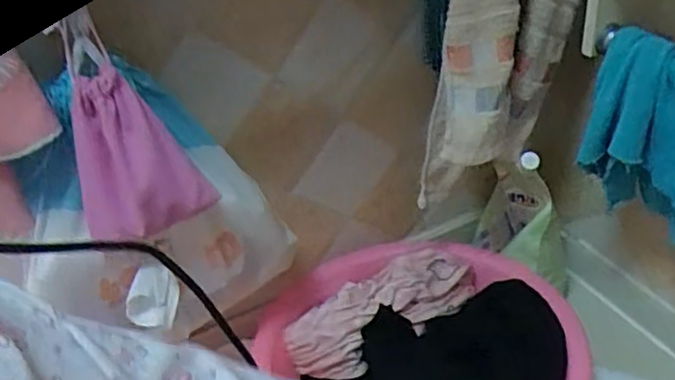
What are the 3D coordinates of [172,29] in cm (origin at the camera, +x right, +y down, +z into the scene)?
(-16.8, -16.4, 69.0)

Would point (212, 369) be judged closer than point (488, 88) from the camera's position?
Yes

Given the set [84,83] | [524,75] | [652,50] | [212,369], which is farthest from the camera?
[524,75]

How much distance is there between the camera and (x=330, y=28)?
73.4 cm

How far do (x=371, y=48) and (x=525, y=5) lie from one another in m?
0.207

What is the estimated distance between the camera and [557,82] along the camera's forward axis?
716 mm

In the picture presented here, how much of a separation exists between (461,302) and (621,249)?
0.215 m

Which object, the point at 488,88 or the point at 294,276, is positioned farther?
the point at 294,276

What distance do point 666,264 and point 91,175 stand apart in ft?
2.022

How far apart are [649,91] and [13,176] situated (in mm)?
540

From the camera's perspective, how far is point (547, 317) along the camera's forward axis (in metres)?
0.703

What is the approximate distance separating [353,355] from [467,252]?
200 mm

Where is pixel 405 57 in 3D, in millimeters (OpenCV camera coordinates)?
(76, -147, 756)

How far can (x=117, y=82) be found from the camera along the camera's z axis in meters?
0.518

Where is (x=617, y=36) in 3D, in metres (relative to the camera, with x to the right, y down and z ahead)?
(0.254, -0.139, 0.615)

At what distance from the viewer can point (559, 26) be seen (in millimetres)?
639

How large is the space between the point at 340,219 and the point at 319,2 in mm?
285

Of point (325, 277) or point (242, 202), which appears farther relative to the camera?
point (325, 277)

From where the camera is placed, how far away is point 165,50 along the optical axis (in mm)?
710

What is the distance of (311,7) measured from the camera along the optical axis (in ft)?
2.331

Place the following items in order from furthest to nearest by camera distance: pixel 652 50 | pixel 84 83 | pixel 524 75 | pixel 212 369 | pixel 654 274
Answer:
pixel 654 274
pixel 524 75
pixel 652 50
pixel 84 83
pixel 212 369

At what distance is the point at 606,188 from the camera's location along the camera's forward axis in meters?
0.655

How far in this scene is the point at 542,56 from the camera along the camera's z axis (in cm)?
66.2
